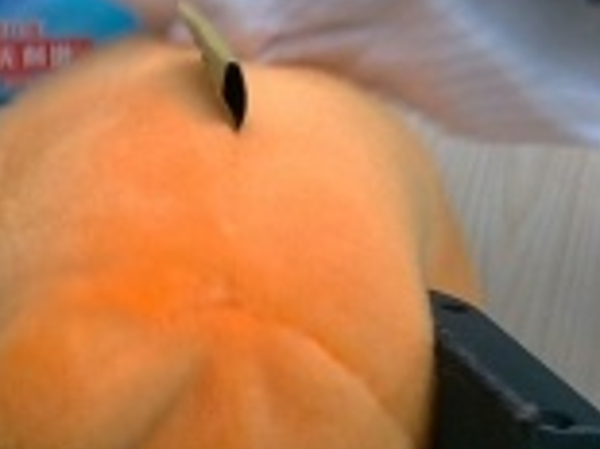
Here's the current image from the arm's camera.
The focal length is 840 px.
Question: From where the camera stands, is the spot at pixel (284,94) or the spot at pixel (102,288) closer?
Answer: spot at pixel (102,288)

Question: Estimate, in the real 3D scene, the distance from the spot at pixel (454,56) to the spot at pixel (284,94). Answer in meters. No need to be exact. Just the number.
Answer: 0.04

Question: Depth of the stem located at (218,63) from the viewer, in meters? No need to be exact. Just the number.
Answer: 0.09

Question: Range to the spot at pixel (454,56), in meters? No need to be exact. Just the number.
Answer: 0.13

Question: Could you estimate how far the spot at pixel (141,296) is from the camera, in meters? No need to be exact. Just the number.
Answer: 0.07

